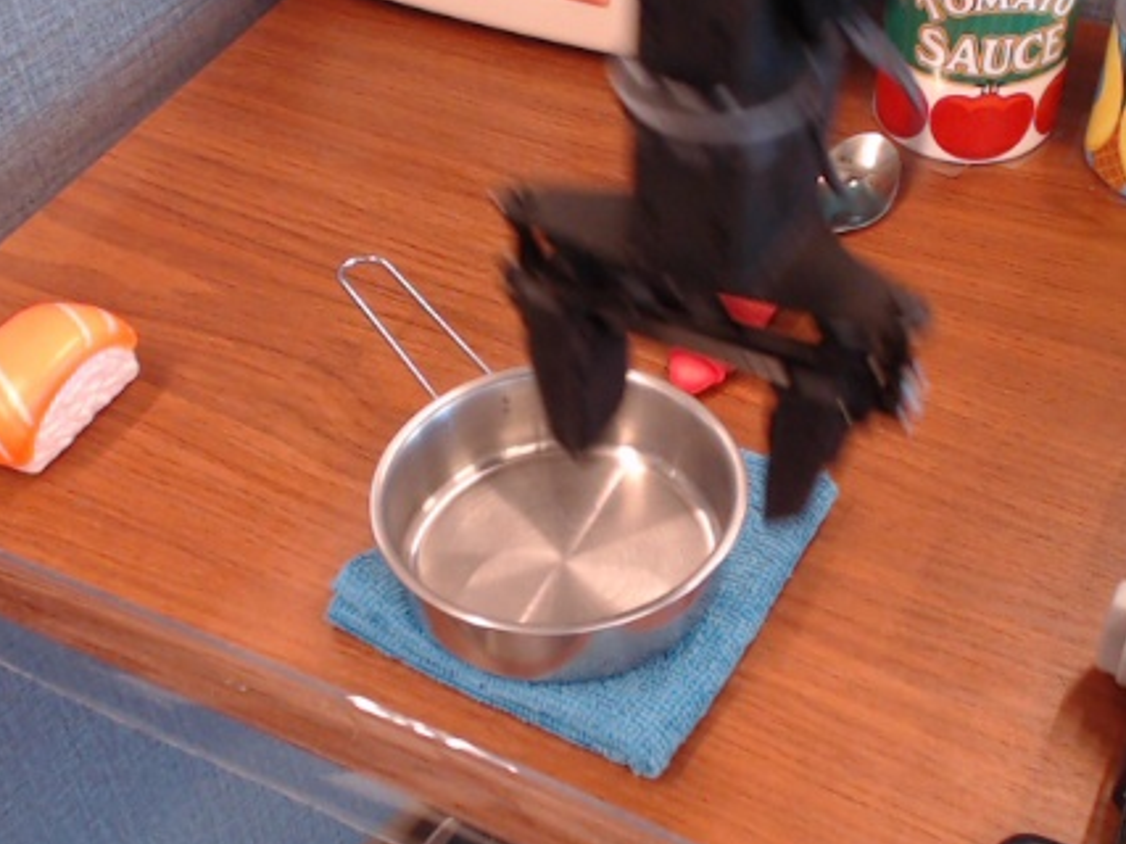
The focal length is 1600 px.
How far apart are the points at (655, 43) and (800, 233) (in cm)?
6.3
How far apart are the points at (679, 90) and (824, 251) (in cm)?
5.6
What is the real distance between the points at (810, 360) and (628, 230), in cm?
4.8
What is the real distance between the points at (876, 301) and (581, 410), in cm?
8.3
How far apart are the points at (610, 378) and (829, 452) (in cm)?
6.7
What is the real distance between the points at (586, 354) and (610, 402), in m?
0.03
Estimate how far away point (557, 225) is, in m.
0.35
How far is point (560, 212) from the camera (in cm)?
35.7
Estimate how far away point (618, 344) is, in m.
0.39
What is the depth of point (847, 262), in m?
0.34
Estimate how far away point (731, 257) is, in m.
0.33
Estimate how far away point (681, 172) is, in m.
0.32
